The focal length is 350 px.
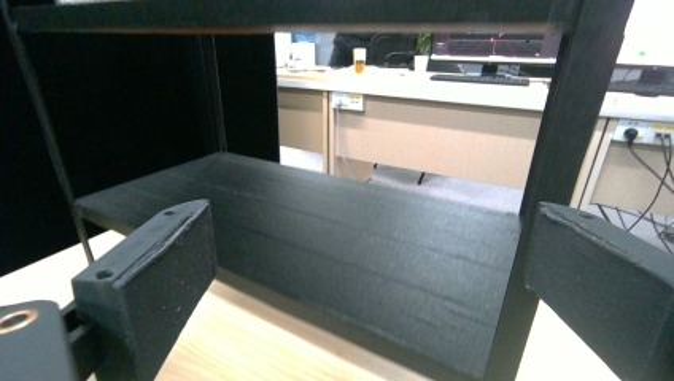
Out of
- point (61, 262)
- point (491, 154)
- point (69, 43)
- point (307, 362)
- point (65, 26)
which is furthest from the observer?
point (491, 154)

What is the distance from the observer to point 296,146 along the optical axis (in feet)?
5.785

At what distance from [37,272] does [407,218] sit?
1.477 feet

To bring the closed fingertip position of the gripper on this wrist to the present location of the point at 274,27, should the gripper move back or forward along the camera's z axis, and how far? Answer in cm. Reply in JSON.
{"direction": "forward", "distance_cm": 3.5}

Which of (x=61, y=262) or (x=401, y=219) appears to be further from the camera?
(x=61, y=262)

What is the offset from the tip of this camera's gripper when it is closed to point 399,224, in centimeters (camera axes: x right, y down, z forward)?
(3.9, 1.9, 14.8)

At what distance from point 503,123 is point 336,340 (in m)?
1.173

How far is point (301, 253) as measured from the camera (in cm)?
22.4

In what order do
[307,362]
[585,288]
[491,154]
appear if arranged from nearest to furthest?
[585,288]
[307,362]
[491,154]

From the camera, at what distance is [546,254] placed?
8.5 cm

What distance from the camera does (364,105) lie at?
148.7 cm

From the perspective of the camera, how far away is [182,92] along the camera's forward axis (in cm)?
130.1

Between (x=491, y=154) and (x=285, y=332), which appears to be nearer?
(x=285, y=332)

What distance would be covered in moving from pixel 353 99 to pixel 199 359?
1304mm

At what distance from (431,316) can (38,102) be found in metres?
0.309

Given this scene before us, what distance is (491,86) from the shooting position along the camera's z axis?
1.294 meters

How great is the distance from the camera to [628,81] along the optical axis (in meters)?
1.328

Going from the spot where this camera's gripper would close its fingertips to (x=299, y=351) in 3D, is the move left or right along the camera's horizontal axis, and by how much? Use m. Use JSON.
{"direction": "left", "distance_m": 0.044}

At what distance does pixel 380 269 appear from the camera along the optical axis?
21.1 centimetres

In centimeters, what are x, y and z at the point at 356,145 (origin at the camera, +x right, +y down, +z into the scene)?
(9.2, -20.7, 157.6)

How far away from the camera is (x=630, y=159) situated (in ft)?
3.773

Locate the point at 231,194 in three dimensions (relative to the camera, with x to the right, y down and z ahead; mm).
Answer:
(-93, 3, 305)

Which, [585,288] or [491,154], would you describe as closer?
[585,288]

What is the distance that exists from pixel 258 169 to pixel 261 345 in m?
0.175

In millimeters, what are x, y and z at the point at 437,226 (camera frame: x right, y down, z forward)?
(76, 27, 260)

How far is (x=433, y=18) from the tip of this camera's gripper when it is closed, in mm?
67

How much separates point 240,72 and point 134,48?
35.1 centimetres
